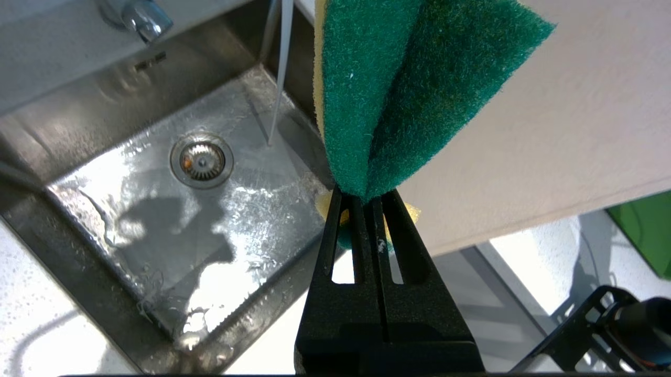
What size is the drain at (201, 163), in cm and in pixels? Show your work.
True size ≈ 11.0 cm
Edge pixels: (198, 133), (205, 188)
Size in pixels = √((205 − 198)² + (188 − 133)²) = 55 px
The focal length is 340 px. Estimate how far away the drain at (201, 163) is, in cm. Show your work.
Depth = focal length × true size / size in pixels = 340 × 11.0 / 55 = 68.0 cm
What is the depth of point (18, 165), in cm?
47.4
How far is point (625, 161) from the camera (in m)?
0.243
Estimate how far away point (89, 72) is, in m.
0.428
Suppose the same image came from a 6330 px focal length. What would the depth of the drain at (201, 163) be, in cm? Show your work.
Depth = focal length × true size / size in pixels = 6330 × 11.0 / 55 = 1266.0 cm
